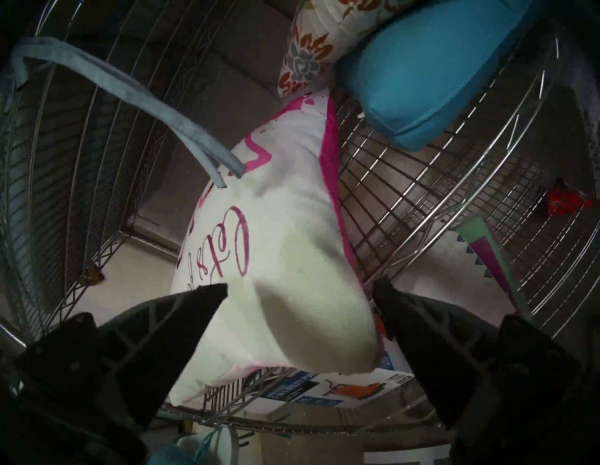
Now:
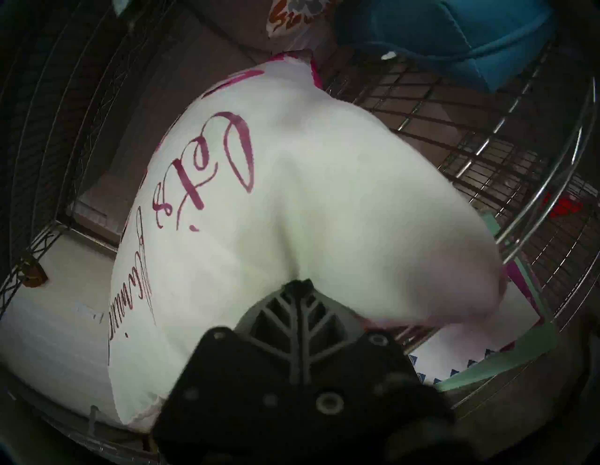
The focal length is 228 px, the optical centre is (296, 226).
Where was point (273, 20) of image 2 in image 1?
[282, 86]
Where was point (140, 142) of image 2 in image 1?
[185, 165]
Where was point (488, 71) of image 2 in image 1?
[408, 141]
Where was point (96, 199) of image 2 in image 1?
[150, 211]
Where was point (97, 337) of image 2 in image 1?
hidden
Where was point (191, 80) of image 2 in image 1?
[224, 114]
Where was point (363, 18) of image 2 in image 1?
[348, 77]
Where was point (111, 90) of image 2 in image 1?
[161, 129]
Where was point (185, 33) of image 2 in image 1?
[215, 74]
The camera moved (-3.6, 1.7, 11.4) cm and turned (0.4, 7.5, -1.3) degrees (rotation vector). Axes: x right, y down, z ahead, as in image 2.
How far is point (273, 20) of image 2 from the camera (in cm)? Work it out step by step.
In image 1: (282, 86)
Lens distortion: too large to triangulate
Estimated depth ≈ 23.1 cm
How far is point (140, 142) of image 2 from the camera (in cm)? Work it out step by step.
In image 1: (185, 165)
Lens distortion: too large to triangulate
Estimated depth ≈ 53.8 cm
